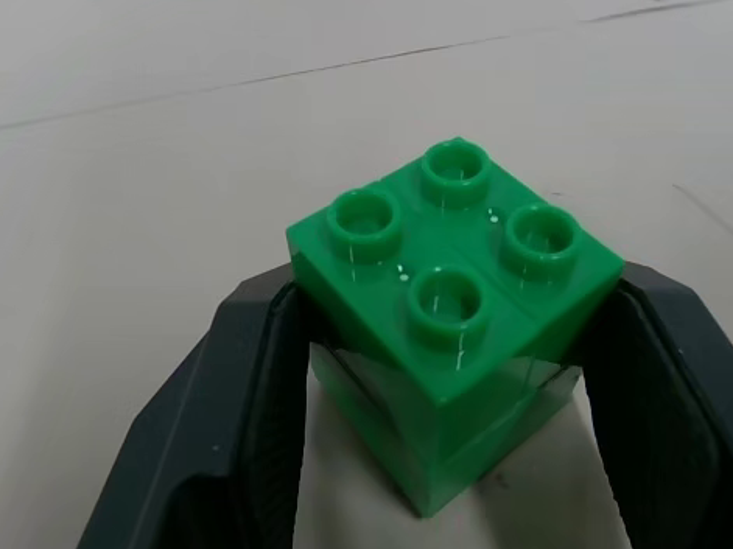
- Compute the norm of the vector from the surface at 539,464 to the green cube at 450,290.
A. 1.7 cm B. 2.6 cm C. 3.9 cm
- C. 3.9 cm
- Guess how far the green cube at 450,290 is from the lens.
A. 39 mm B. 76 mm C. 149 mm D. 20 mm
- B. 76 mm
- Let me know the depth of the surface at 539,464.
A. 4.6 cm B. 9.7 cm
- B. 9.7 cm
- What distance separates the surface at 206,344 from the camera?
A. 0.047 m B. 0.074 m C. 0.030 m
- B. 0.074 m
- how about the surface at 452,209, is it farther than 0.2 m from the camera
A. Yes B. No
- B. No
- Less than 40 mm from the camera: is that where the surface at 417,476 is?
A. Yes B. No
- B. No
